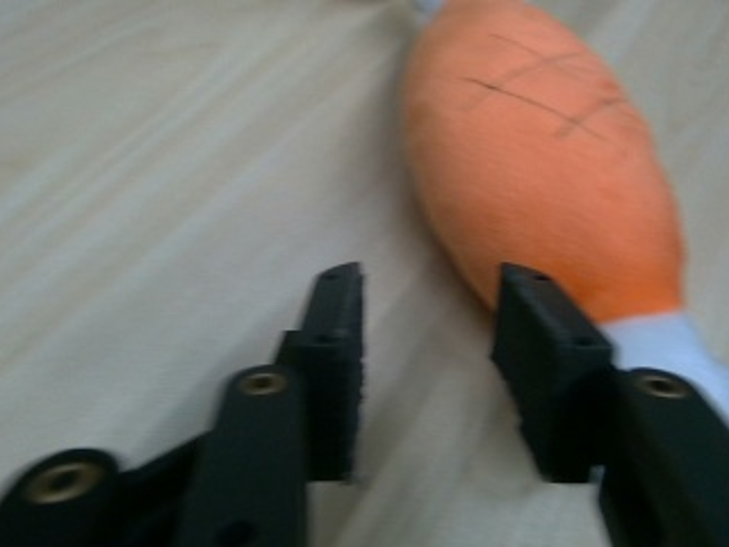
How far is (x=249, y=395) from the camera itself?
0.223ft

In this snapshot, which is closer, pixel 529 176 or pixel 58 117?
pixel 529 176

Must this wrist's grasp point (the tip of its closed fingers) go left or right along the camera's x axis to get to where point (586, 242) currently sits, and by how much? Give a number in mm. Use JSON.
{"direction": "right", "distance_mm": 35}

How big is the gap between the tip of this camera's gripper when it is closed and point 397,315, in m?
0.040

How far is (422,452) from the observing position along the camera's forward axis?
133 mm

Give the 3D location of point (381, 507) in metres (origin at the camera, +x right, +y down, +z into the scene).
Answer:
(0.004, 0.060, 0.126)

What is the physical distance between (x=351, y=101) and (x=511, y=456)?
0.136 m

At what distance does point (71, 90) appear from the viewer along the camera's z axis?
17.3 centimetres

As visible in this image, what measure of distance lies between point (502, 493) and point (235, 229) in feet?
0.360

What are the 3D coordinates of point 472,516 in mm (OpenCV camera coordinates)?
(28, 63, 127)

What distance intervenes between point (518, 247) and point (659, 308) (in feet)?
0.103

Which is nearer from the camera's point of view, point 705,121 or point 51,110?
point 51,110

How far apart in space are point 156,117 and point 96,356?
0.281 feet

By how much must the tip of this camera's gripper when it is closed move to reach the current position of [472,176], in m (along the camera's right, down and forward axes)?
(0.013, -0.032, 0.016)

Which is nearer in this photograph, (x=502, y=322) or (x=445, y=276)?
(x=502, y=322)

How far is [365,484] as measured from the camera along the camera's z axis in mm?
127

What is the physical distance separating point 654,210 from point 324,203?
3.84 inches

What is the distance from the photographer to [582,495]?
0.132 metres

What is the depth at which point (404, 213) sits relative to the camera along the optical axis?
0.168 metres

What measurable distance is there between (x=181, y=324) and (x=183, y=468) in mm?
81

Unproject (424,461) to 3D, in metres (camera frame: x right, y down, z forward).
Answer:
(0.016, 0.051, 0.132)

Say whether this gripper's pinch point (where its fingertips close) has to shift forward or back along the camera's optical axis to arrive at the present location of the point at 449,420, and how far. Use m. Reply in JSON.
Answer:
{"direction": "forward", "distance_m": 0.026}

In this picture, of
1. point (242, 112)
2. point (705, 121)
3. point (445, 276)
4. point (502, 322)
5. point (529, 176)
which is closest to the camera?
point (502, 322)

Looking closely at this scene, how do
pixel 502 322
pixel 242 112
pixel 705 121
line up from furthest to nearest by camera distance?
pixel 705 121 → pixel 242 112 → pixel 502 322

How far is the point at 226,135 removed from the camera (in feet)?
0.568

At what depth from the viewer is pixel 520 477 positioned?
13.3 cm

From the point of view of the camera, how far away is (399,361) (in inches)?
5.67
